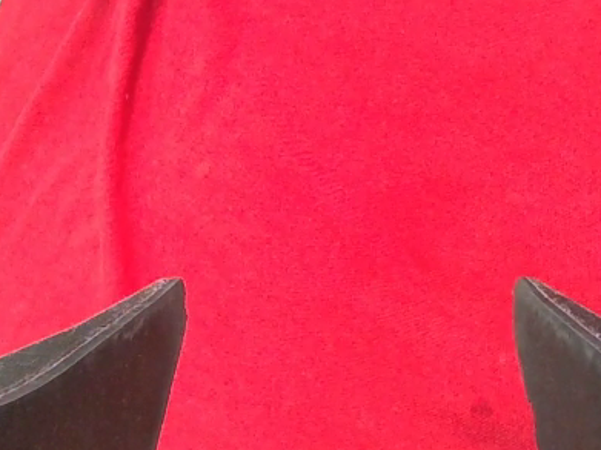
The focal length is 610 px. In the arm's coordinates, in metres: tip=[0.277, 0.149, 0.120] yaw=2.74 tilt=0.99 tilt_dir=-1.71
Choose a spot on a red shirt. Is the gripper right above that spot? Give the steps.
Red shirt: pixel (349, 86)
Going straight down, the gripper lands at: (443, 278)
Offset right in the image ~ -0.040 m
Offset up in the image ~ 0.082 m
Image right, in the arm's axes = (cos(yaw), sin(yaw)) = (cos(2.74), sin(2.74)) = (-0.920, 0.391)
Image up, in the arm's axes = (-sin(yaw), cos(yaw)) = (-0.391, -0.920)
Move = offset right * image right + offset up * image up = -0.040 * (-0.920, 0.391) + 0.082 * (-0.391, -0.920) = (0.005, -0.091) m
Goal = tip + move = (0.277, 0.149) + (0.005, -0.091) = (0.282, 0.058) m
Distance to move = sqrt(0.005**2 + (-0.091)**2) = 0.091 m
Lined up (within 0.02 m)? 0.091 >= 0.02, so no
